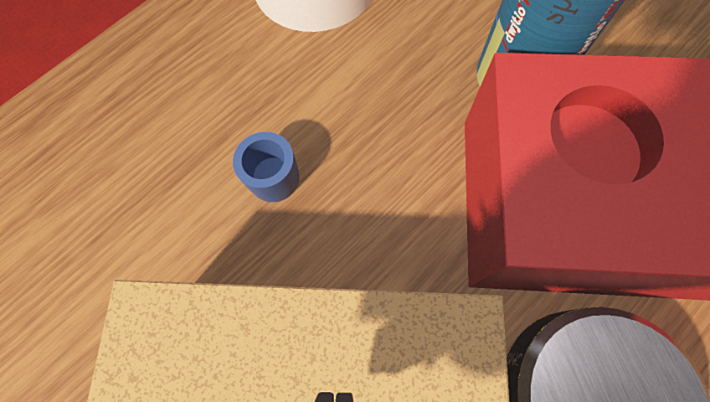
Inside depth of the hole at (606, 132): 17 mm
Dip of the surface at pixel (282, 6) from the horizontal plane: 90 degrees
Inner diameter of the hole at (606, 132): 49 mm
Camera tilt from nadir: 18 degrees
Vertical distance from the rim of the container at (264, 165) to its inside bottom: 23 mm
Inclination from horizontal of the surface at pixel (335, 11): 90 degrees
